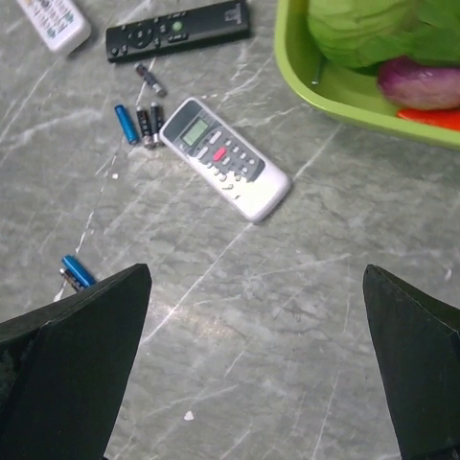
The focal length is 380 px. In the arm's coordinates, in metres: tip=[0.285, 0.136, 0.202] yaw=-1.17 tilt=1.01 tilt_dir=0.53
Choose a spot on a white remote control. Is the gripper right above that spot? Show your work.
White remote control: pixel (251, 182)
Spot straight below the gripper: (307, 273)
Gap right in the picture: about -0.047 m
Gap up in the picture: about 0.082 m
Picture right, in the arm's axes = (cos(yaw), sin(yaw)) = (cos(-1.17), sin(-1.17)) = (0.390, -0.921)
Picture up, in the arm's axes = (-sin(yaw), cos(yaw)) = (0.921, 0.390)
Move = gap right * picture right + gap up * picture up = -0.047 * (0.390, -0.921) + 0.082 * (0.921, 0.390) = (0.057, 0.075) m
Target = tip + move = (0.285, 0.136) + (0.057, 0.075) = (0.342, 0.211) m
Distance to move = sqrt(0.057^2 + 0.075^2) = 0.094 m
Lined up (within 0.02 m)? 0.094 >= 0.02, so no
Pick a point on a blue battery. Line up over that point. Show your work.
Blue battery: pixel (123, 115)
Spot straight below the gripper: (307, 273)
Gap right in the picture: about -0.183 m
Gap up in the picture: about 0.159 m
Picture right, in the arm's axes = (cos(yaw), sin(yaw)) = (cos(-1.17), sin(-1.17)) = (0.390, -0.921)
Picture up, in the arm's axes = (-sin(yaw), cos(yaw)) = (0.921, 0.390)
Move = gap right * picture right + gap up * picture up = -0.183 * (0.390, -0.921) + 0.159 * (0.921, 0.390) = (0.075, 0.231) m
Target = tip + move = (0.285, 0.136) + (0.075, 0.231) = (0.360, 0.367) m
Distance to move = sqrt(0.075^2 + 0.231^2) = 0.243 m
Lined up to begin with (within 0.02 m)? 0.243 >= 0.02, so no
